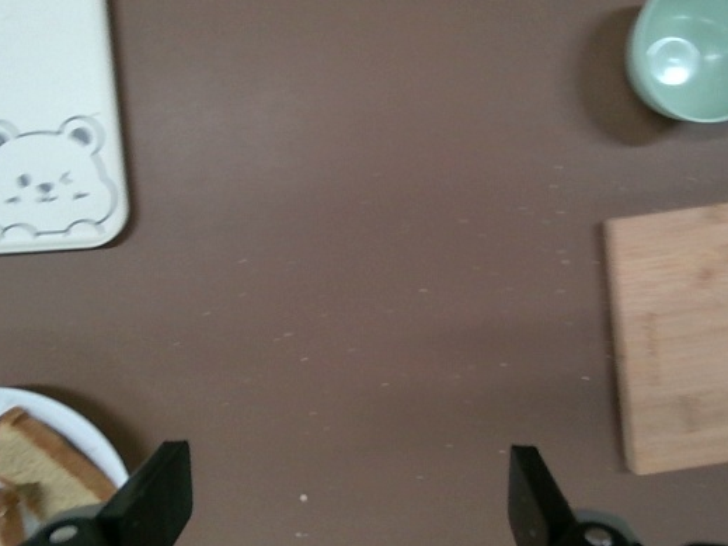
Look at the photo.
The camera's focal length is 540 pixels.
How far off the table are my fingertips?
32.5 centimetres

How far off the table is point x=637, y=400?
1.5 centimetres

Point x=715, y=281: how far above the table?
1.6 centimetres

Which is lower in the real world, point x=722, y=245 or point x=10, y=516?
point x=722, y=245

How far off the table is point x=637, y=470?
1.5 centimetres

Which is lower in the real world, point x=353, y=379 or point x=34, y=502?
point x=353, y=379

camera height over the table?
48.3 centimetres

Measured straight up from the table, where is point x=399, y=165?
0.0 centimetres

